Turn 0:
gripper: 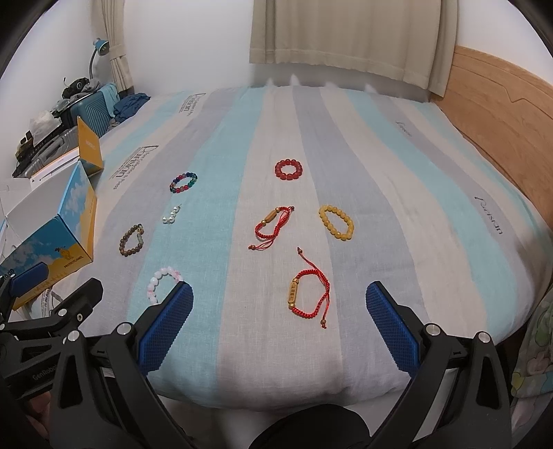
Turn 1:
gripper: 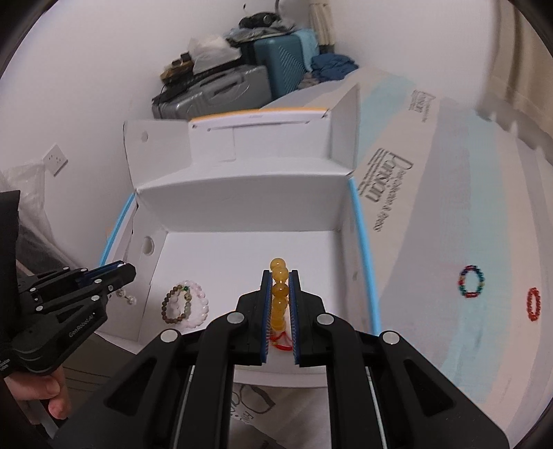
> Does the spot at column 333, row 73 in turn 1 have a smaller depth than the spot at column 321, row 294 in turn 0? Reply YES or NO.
NO
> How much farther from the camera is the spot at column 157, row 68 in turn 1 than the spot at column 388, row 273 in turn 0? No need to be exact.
28 centimetres
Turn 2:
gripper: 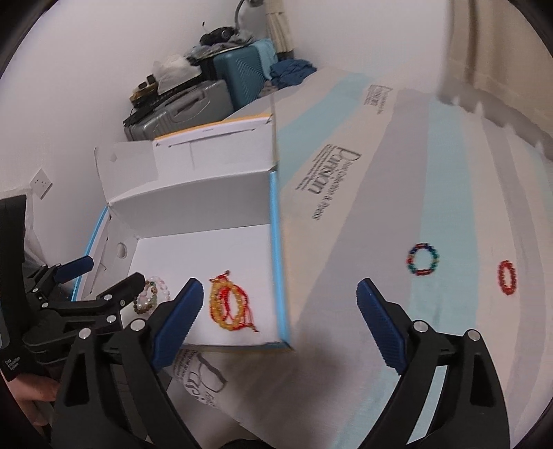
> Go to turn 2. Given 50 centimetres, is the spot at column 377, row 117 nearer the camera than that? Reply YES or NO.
NO
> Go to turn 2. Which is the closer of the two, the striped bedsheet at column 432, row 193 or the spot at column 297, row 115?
the striped bedsheet at column 432, row 193
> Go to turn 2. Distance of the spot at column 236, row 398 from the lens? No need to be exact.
22 centimetres
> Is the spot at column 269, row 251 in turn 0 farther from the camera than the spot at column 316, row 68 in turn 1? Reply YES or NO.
NO
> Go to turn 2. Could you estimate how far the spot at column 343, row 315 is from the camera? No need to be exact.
28 centimetres
